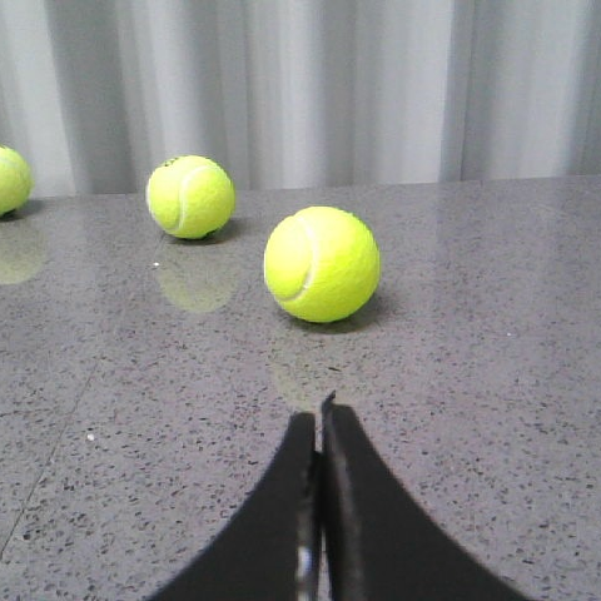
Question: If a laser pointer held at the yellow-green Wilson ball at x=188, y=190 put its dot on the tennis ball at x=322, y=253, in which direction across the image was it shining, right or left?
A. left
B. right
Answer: B. right

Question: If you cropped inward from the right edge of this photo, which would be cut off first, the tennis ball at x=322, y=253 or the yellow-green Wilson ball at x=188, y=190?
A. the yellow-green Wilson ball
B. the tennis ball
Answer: B. the tennis ball

